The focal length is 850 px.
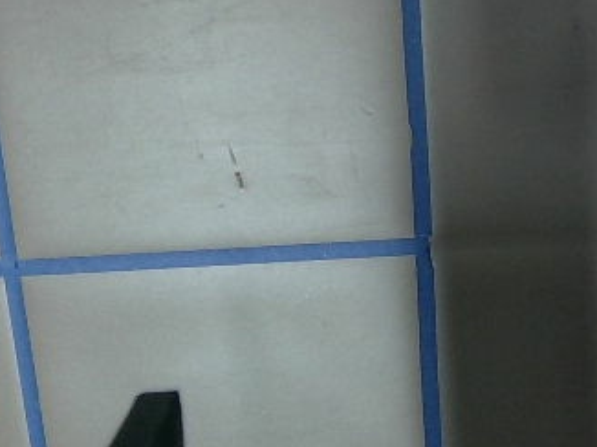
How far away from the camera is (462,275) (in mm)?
482

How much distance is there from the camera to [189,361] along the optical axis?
20.33 inches

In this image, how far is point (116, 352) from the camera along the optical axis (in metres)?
0.520

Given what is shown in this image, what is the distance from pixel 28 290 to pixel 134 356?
73 millimetres

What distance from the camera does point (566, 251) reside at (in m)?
0.471

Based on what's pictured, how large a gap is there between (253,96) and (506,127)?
0.460 feet

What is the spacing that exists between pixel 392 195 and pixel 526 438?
0.547 feet

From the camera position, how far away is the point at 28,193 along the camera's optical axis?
1.636ft

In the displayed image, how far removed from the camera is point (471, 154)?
0.461 meters

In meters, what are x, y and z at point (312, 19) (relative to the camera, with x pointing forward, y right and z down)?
(0.451, 0.007, -0.110)

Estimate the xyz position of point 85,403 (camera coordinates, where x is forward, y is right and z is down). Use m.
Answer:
(0.532, -0.127, 0.107)

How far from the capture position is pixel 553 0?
0.433 m

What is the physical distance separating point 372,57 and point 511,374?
201 millimetres

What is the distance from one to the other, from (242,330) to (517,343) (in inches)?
6.27

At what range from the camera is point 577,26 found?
0.435m

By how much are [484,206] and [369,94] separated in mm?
90

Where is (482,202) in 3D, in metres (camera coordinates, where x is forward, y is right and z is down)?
(0.468, 0.103, -0.012)

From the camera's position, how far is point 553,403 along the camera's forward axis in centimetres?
49.7
